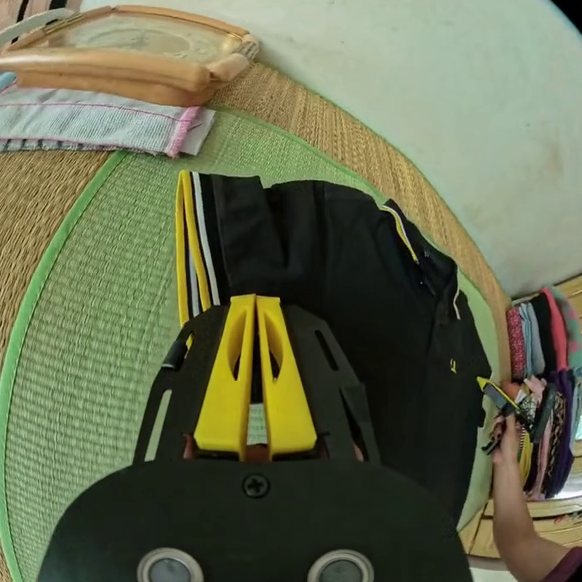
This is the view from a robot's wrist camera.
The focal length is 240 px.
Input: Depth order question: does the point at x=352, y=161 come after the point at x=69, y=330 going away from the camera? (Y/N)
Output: Y
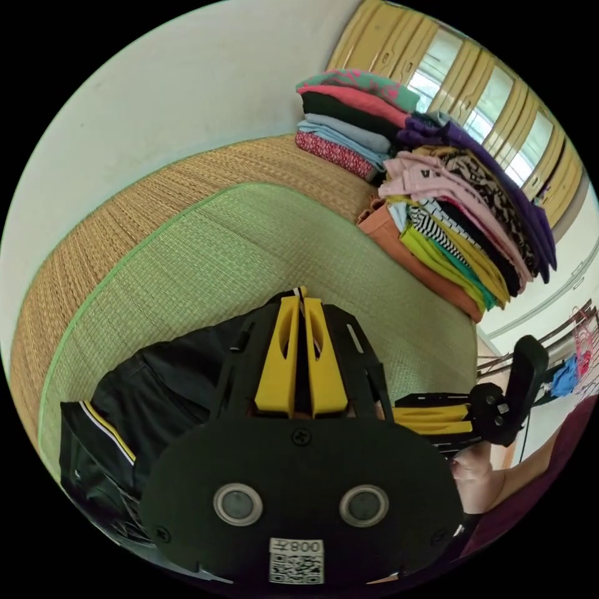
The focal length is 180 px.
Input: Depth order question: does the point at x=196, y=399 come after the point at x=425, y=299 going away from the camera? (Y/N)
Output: N
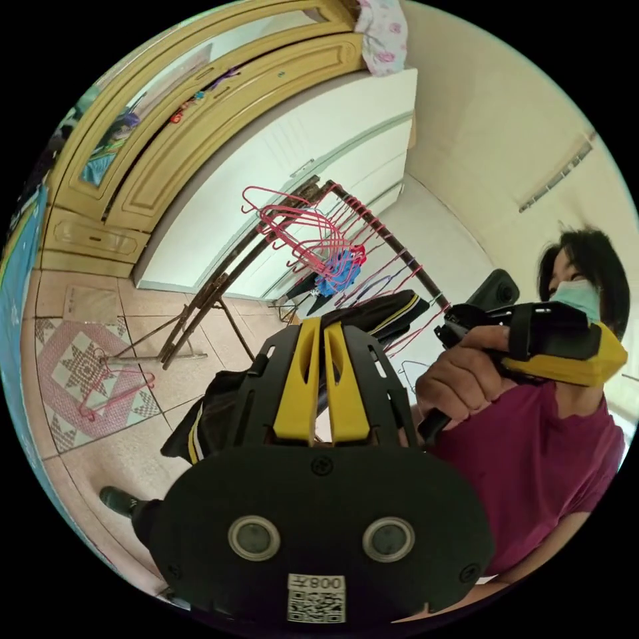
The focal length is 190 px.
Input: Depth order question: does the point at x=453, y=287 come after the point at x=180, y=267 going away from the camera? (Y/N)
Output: Y
